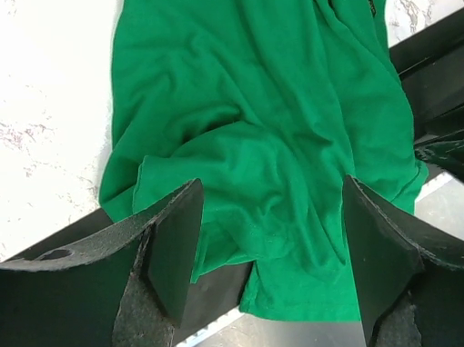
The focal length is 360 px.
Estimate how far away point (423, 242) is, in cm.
8.1
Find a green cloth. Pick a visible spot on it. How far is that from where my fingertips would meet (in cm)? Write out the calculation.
Where the fingertips would meet: at (270, 188), depth ~ 14.9 cm
Green cloth: at (256, 83), depth ~ 27.8 cm
Ahead = object depth - fingertip depth = 27.8 - 14.9 = 12.9 cm
Right of the fingertips ~ -1.3 cm
Down from the fingertips ~ -6.6 cm
Straight-line distance = sqrt(ahead**2 + right**2 + down**2) = sqrt(12.9**2 + (-1.3)**2 + (-6.6)**2) = 14.5 cm
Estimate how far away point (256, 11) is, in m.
0.263
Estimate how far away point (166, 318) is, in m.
0.101
